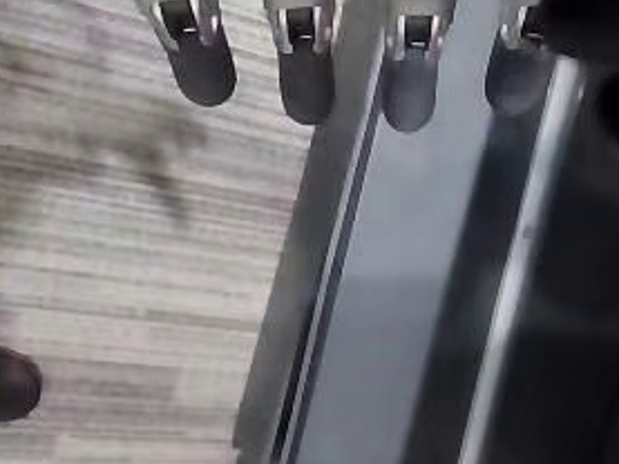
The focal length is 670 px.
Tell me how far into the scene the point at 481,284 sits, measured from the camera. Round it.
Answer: Looks like 0.57 m.
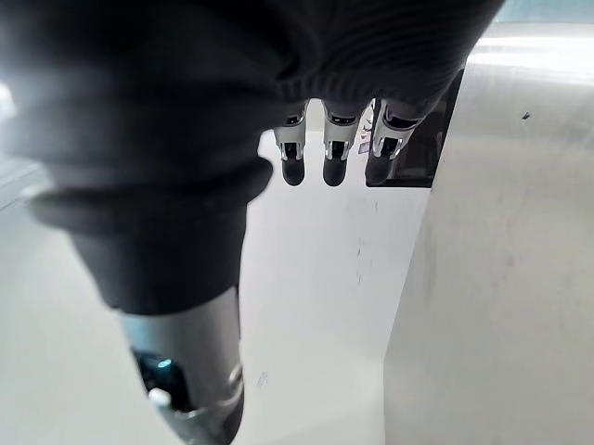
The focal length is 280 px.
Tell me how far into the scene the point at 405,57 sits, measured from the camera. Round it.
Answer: Looks like 0.06 m.
